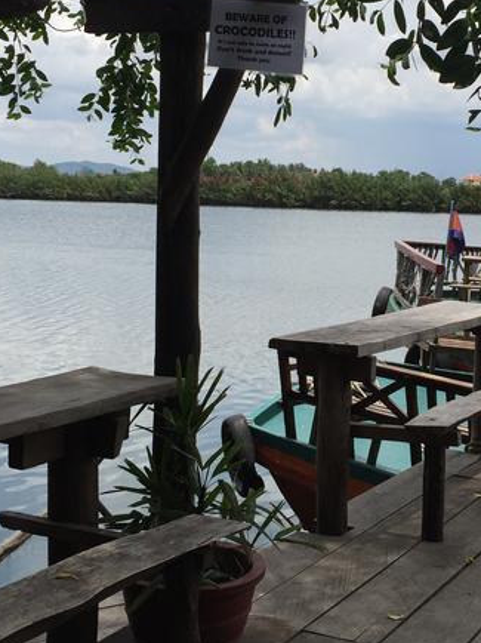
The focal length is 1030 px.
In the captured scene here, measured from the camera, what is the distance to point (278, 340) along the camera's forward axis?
4247mm

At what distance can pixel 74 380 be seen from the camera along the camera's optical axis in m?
3.42

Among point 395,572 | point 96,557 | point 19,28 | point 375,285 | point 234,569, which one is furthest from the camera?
point 375,285

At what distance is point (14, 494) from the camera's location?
12128 mm

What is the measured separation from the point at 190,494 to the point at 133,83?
493 cm

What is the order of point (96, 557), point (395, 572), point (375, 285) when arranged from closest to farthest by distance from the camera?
point (96, 557) → point (395, 572) → point (375, 285)

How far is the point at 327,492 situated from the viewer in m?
4.40

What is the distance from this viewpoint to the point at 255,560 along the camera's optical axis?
3.24 metres

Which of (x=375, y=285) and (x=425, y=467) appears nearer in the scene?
(x=425, y=467)

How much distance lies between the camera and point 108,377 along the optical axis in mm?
3509

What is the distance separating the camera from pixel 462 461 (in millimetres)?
5801

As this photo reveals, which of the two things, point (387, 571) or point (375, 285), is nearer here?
point (387, 571)

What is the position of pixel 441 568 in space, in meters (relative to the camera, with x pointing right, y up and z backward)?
(0.78, -0.96, -4.03)

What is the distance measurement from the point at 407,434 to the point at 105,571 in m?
2.02

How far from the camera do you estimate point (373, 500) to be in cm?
498

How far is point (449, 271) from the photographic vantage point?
1558 cm

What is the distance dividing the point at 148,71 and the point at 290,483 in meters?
3.33

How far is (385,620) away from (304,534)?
0.92m

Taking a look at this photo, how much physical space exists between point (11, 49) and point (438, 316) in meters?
4.98

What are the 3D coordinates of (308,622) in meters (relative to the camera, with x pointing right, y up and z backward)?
(0.23, -1.00, -3.50)

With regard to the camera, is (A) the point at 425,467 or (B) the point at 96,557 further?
(A) the point at 425,467

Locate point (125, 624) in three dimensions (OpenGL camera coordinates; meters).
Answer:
(-0.38, -1.02, -3.63)

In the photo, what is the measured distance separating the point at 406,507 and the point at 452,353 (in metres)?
5.97
